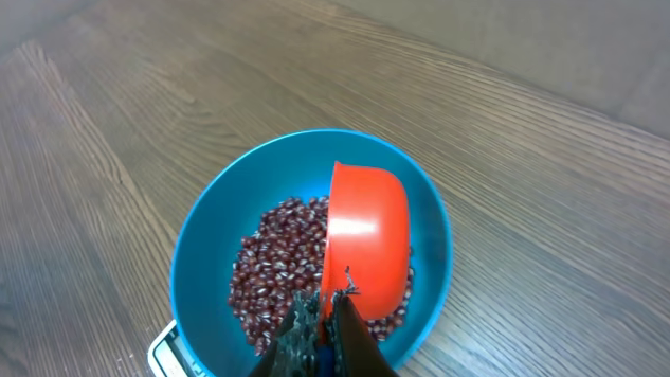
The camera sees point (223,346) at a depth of 20.5 cm.
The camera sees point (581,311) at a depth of 24.4 cm.
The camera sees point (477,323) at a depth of 25.3 cm.
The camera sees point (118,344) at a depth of 29.7 cm.
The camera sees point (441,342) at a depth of 25.1 cm.
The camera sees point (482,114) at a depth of 35.4 cm.
